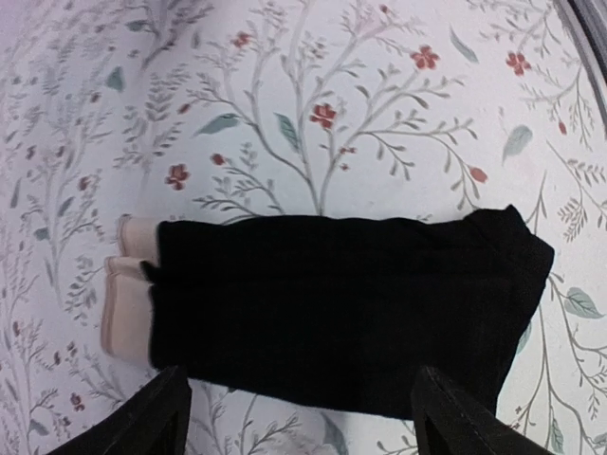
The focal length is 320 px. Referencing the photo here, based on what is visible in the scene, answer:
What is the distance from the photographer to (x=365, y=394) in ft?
0.460

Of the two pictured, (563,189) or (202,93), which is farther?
(202,93)

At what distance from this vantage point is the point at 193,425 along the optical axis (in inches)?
6.47

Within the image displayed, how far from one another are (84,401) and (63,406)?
36 millimetres

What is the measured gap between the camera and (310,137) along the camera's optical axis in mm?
175

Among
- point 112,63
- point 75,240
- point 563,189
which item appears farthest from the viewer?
point 112,63

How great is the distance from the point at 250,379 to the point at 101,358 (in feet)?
0.401

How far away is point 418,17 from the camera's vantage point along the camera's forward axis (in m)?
0.173

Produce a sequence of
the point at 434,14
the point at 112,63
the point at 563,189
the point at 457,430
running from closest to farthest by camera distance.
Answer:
the point at 457,430
the point at 563,189
the point at 434,14
the point at 112,63

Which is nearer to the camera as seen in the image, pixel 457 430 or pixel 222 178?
pixel 457 430

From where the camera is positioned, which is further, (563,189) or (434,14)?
(434,14)

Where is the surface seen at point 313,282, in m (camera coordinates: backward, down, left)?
(-0.147, 0.027, -0.006)

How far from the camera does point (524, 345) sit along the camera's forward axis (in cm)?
13.4

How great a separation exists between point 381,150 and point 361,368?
0.111 m

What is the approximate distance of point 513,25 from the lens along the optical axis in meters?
0.158

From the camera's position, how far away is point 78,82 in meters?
0.235

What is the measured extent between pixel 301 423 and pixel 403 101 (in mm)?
186

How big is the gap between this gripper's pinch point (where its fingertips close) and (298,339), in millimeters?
53

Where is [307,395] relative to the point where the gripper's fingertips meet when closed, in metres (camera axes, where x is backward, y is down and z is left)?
(-0.052, 0.034, -0.003)

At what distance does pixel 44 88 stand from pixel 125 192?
0.207 meters

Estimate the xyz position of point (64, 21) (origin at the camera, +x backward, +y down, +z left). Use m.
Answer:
(-0.271, -0.250, 0.293)

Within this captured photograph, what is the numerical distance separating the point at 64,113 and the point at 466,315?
0.340 metres

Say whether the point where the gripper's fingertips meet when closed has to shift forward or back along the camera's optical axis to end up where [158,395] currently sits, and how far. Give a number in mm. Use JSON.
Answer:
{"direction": "back", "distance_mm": 21}

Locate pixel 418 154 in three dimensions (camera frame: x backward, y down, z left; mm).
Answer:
(-161, -36, -62)

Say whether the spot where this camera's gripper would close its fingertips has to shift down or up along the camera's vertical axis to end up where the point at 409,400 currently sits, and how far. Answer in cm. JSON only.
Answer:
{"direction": "down", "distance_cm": 3.6}

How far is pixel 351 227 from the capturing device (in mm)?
153

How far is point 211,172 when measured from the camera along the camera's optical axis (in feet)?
0.608
